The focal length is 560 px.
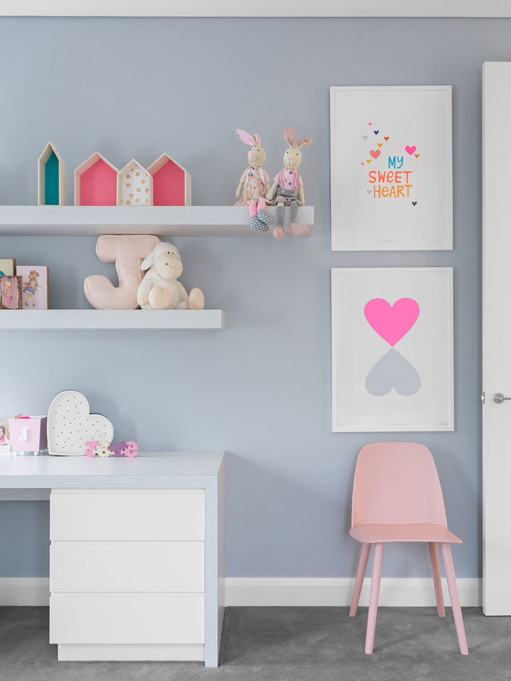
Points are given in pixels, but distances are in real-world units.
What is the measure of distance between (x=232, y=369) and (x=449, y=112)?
4.95 ft

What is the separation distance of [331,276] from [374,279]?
0.20 m

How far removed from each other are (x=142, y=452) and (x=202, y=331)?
61cm

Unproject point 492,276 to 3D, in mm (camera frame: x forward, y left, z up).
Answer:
(2439, -1035, 280)

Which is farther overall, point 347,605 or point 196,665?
point 347,605

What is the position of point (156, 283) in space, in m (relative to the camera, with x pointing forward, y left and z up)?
(2.34, 0.41, 0.24)

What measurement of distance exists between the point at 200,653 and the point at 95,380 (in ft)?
3.97

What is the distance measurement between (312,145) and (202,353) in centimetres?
106

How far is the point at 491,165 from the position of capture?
7.97ft

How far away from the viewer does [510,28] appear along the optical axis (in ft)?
8.27

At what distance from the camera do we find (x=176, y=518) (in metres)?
2.04

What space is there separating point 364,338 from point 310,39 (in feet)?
4.50

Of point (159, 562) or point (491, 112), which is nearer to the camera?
point (159, 562)

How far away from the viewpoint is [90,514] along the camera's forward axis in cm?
205

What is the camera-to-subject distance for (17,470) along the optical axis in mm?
2121

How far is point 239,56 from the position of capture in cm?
252

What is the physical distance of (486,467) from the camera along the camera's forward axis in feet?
8.05

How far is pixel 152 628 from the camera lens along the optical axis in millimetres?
2043

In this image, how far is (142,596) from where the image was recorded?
2.05 m

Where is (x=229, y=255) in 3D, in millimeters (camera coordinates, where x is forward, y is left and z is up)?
(2539, 120, 386)
